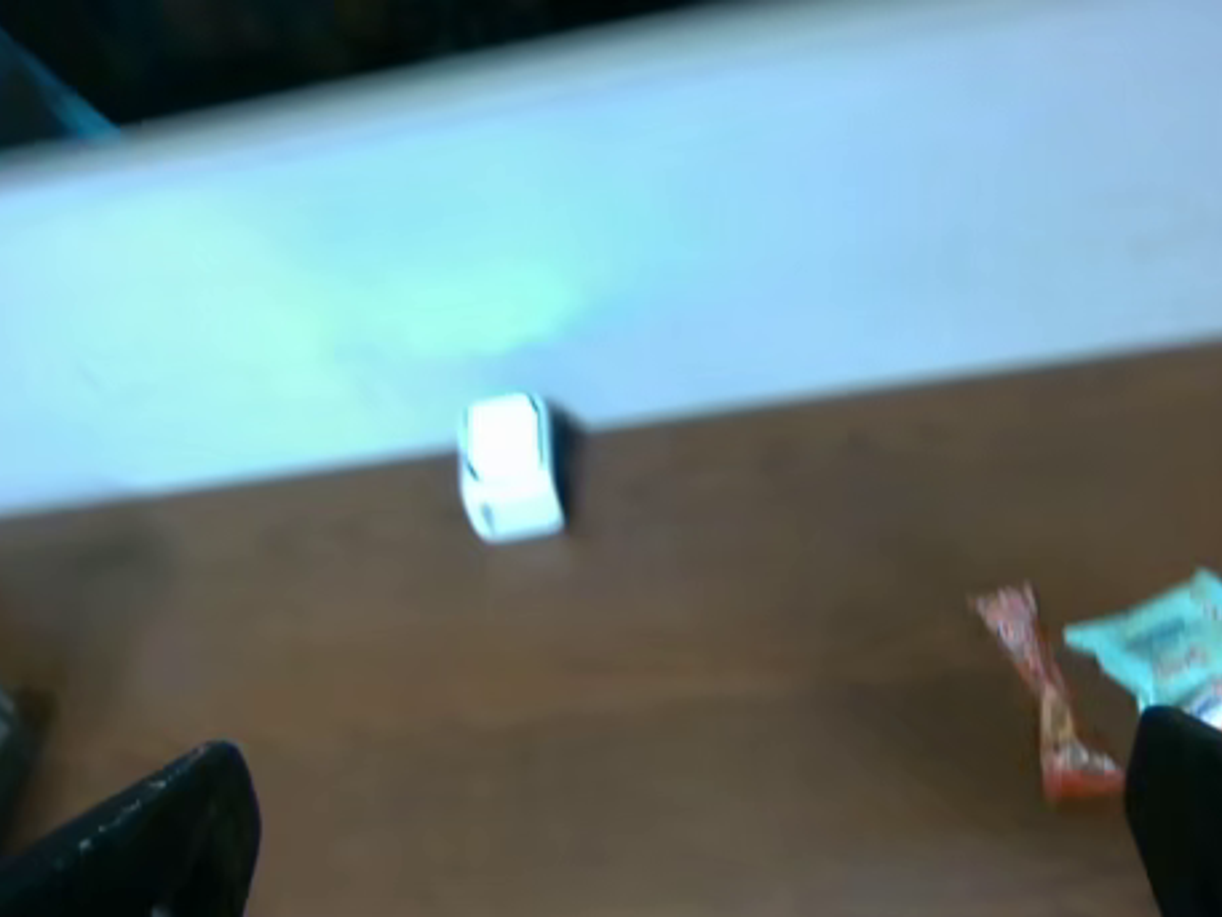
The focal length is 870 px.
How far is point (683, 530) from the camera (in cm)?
82.4
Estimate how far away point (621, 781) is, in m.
0.655
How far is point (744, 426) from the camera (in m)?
0.912
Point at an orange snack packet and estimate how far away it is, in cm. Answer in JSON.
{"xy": [1078, 771], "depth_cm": 59.1}
